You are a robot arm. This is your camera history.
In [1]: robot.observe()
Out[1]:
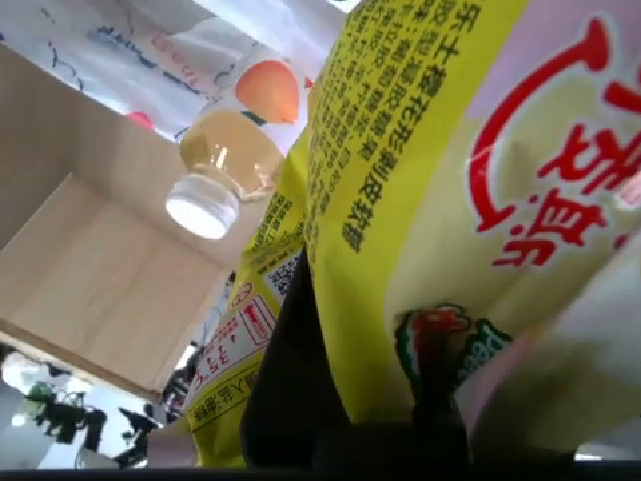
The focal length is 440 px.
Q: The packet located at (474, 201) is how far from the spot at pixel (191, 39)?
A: 36.3 centimetres
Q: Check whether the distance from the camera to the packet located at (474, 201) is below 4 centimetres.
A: No
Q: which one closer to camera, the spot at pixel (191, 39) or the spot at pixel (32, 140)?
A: The spot at pixel (191, 39)
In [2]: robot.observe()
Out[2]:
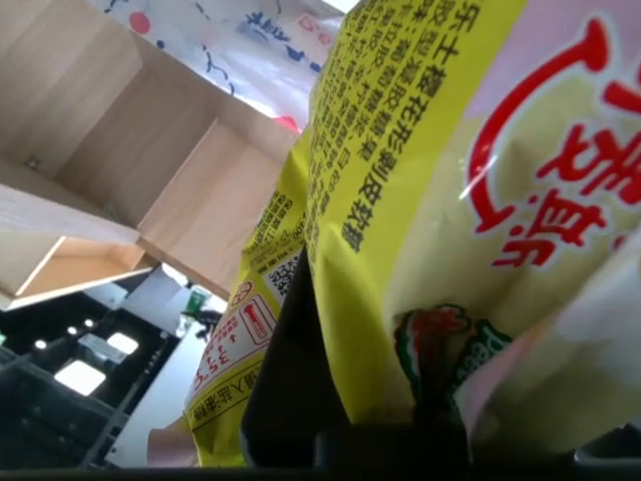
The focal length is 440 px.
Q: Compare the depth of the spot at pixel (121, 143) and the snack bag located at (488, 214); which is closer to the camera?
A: The snack bag located at (488, 214)
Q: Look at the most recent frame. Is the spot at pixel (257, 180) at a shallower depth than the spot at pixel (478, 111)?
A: No
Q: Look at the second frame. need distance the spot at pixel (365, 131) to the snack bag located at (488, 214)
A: 2.4 centimetres
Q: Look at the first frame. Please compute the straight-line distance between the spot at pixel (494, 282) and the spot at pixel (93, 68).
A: 36.5 centimetres
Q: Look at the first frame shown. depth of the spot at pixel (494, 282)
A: 5.9 centimetres
